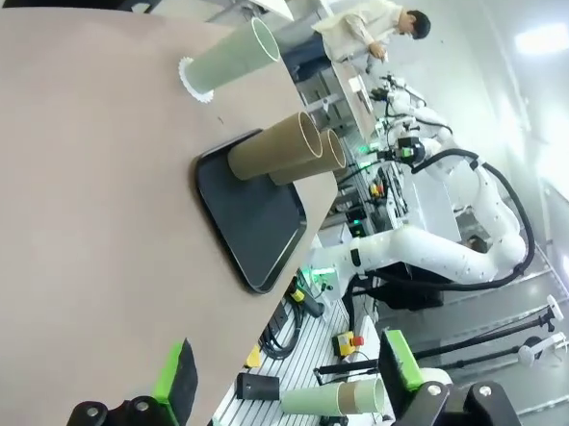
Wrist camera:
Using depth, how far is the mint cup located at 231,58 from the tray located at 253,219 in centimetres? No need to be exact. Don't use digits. Thirty centimetres
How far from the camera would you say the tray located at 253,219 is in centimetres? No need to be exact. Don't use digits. Sixty-six centimetres
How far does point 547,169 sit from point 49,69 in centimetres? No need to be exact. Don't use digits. Four hundred thirty-nine centimetres
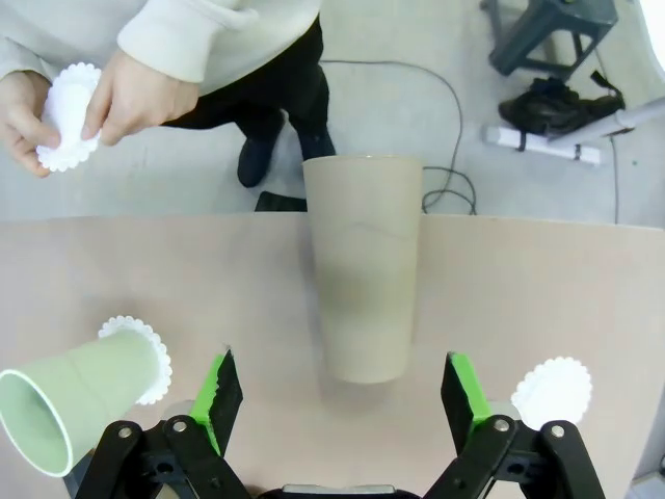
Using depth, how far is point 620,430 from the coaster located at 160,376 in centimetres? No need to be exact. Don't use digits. Fifty-two centimetres
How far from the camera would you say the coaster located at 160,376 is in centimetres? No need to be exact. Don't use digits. Thirty-four centimetres
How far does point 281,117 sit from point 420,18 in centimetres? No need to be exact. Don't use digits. Sixty-four centimetres
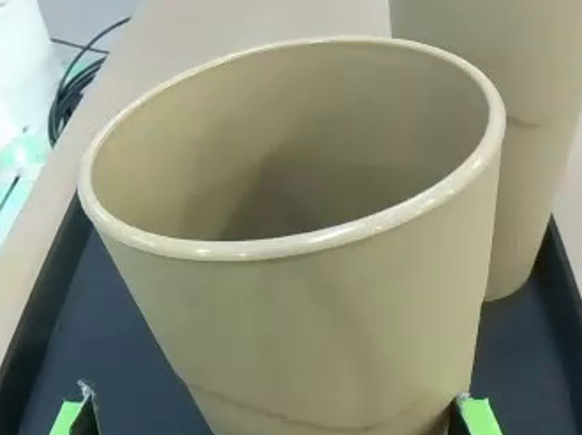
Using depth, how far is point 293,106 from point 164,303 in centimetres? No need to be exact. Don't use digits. Six centimetres
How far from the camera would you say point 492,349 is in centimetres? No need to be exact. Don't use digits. Twenty-seven centimetres
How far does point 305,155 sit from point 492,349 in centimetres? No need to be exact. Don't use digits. Sixteen centimetres
